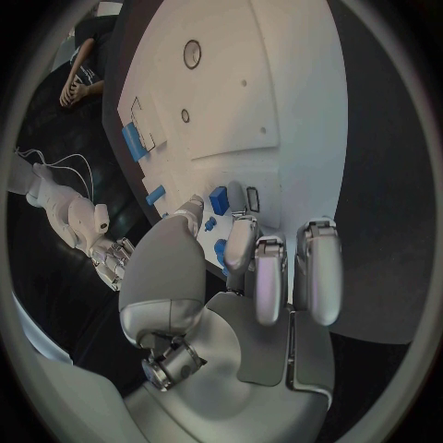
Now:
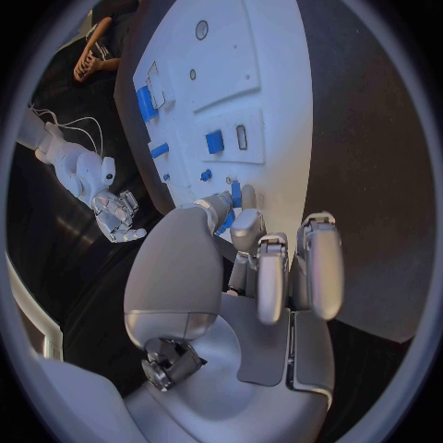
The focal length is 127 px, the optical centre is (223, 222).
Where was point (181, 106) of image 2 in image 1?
[175, 149]
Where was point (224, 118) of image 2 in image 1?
[231, 176]
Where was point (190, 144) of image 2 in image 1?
[190, 190]
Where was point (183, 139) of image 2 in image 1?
[180, 184]
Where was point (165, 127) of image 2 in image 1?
[159, 167]
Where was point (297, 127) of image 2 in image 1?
[321, 196]
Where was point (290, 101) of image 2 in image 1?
[316, 167]
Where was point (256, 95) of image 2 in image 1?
[272, 153]
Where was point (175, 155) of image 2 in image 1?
[174, 199]
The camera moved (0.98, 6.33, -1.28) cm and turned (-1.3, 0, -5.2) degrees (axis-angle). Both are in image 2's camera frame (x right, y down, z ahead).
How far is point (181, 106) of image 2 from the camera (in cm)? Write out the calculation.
Match in image 1: (175, 149)
Lens distortion: too large to triangulate
Depth by eye ~ 17.3 cm
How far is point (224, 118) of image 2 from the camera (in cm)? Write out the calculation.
Match in image 1: (231, 176)
Lens distortion: too large to triangulate
Depth by eye ~ 13.7 cm
